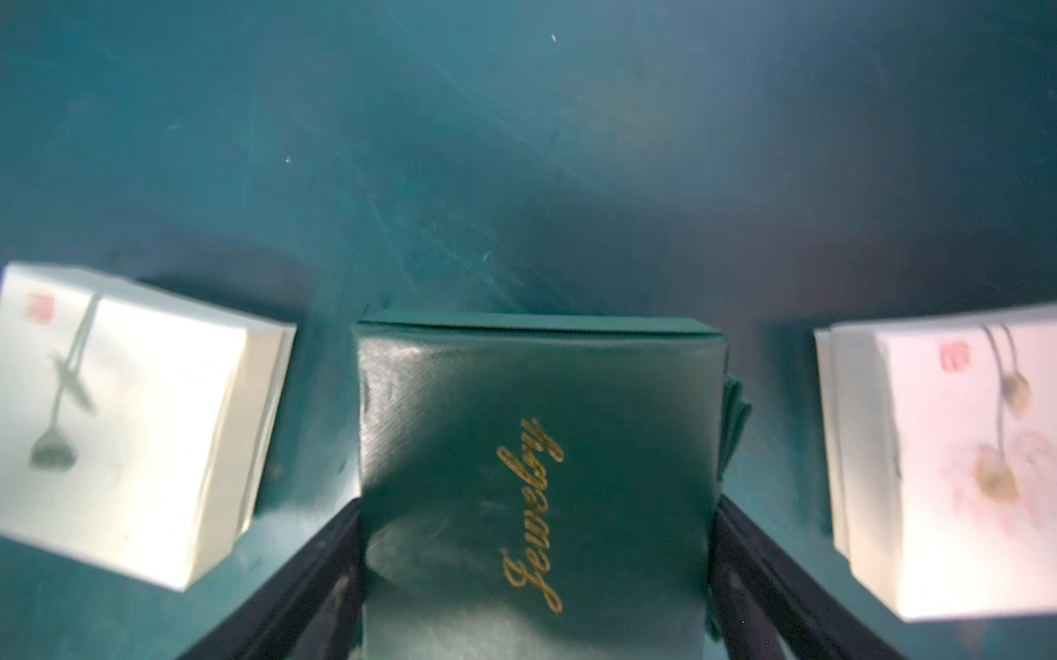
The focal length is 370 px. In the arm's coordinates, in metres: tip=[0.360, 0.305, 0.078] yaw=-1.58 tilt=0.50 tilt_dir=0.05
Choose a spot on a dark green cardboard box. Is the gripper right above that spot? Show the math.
Dark green cardboard box: pixel (548, 434)
Spot straight below the gripper: (546, 534)
Error right in the picture ≈ 0.000 m
Error up in the picture ≈ 0.028 m
Picture right, in the arm's axes = (cos(yaw), sin(yaw)) = (cos(-1.58), sin(-1.58)) = (-0.009, -1.000)
Picture up, in the arm's axes = (-sin(yaw), cos(yaw)) = (1.000, -0.009)
Move = error right * picture right + error up * picture up = 0.000 * (-0.009, -1.000) + 0.028 * (1.000, -0.009) = (0.028, 0.000) m
Target = tip + move = (0.360, 0.305) + (0.028, 0.000) = (0.388, 0.305) m
Distance to move = sqrt(0.028^2 + 0.000^2) = 0.028 m
Lined up (within 0.02 m)? 0.028 >= 0.02, so no
